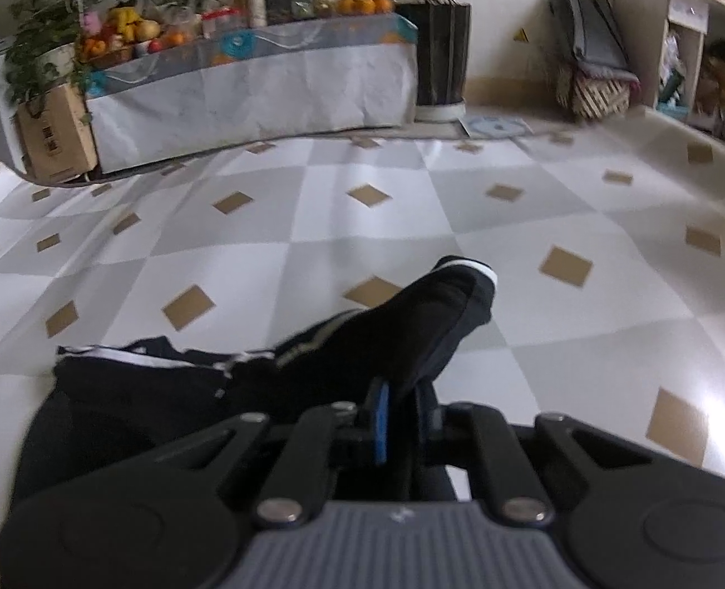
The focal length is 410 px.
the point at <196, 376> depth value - 245 millimeters
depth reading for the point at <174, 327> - 338 millimeters
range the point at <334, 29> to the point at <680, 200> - 1206 millimeters
